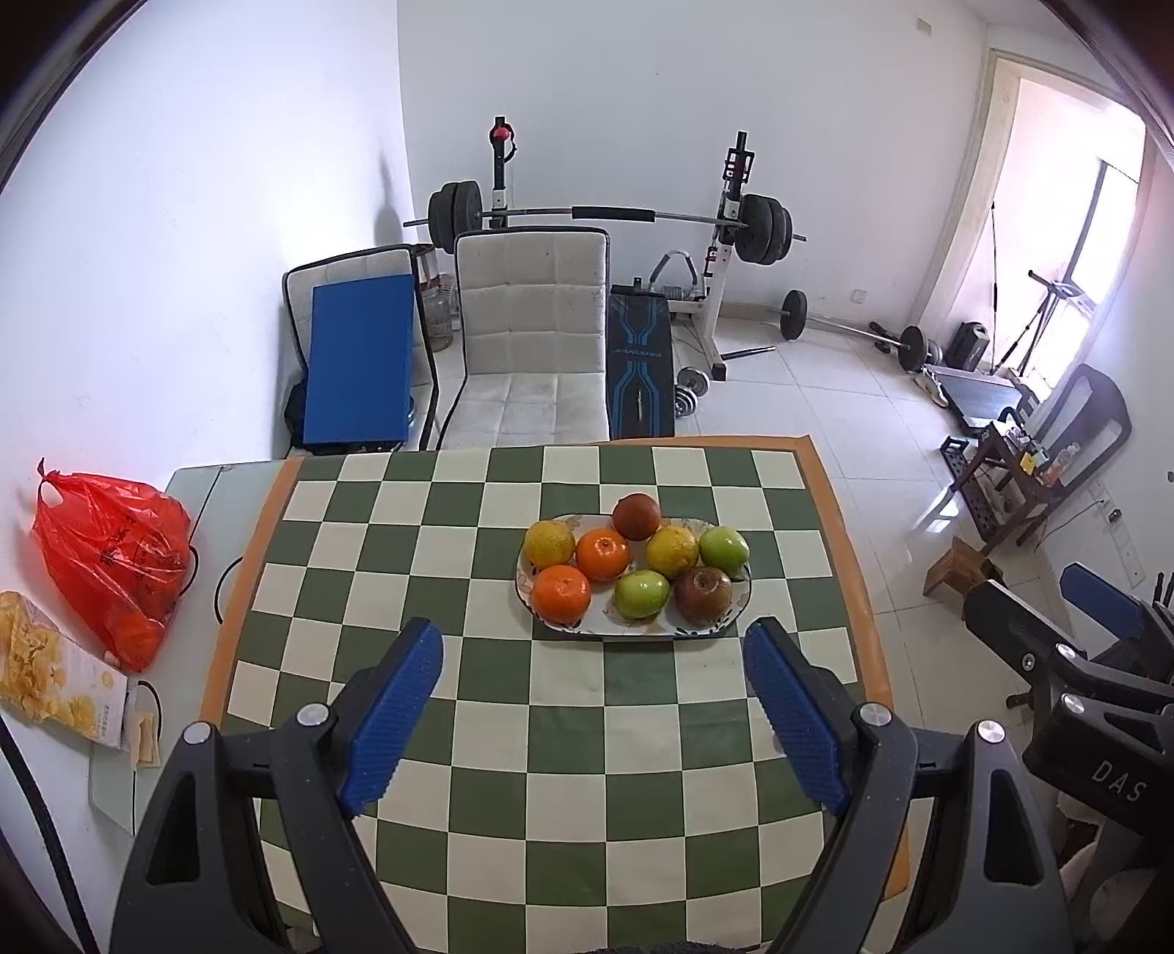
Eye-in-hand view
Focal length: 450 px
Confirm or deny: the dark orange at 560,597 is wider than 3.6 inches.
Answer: no
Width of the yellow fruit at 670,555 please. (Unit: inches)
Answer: 2.2 inches
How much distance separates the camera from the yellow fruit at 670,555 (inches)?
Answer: 18.9 inches
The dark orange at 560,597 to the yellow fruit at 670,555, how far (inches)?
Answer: 5.0 inches
